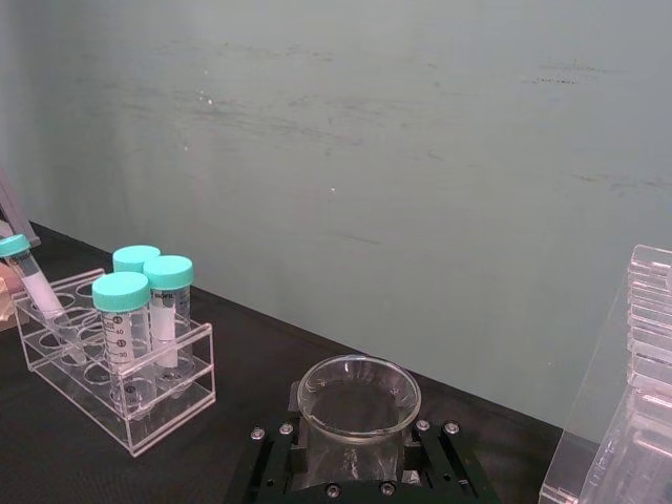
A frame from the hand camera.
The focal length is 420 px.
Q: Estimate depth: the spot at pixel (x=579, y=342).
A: 67.9 cm
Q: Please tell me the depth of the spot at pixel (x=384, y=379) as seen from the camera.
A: 15.5 cm
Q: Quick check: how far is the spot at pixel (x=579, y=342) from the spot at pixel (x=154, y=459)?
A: 65.9 cm
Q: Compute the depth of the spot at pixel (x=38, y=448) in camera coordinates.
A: 28.8 cm
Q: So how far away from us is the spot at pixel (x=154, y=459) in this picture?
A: 28.9 cm
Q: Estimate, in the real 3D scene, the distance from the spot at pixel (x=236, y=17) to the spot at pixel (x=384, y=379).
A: 84.0 cm
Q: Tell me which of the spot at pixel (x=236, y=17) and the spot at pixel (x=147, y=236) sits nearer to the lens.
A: the spot at pixel (x=236, y=17)
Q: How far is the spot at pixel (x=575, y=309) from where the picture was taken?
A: 66.2 cm
